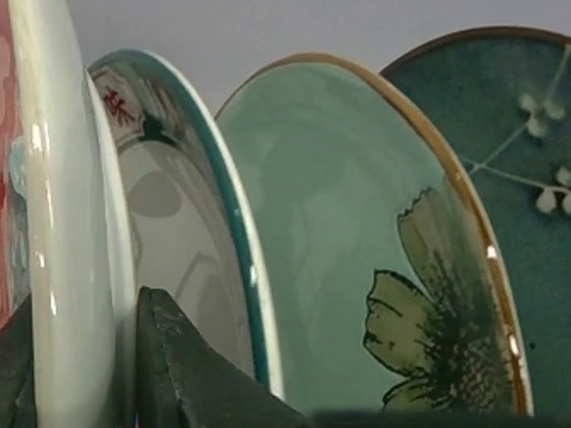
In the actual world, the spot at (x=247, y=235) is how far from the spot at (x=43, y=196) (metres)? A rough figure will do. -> 0.06 metres.
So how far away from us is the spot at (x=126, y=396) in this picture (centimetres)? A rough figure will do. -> 11 centimetres.
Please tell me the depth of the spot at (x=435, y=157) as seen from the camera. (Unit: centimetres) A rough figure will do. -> 19 centimetres.
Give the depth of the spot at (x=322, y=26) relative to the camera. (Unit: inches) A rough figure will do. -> 23 inches.
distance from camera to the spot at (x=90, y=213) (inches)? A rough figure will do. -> 4 inches.
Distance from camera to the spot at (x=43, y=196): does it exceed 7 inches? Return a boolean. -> False
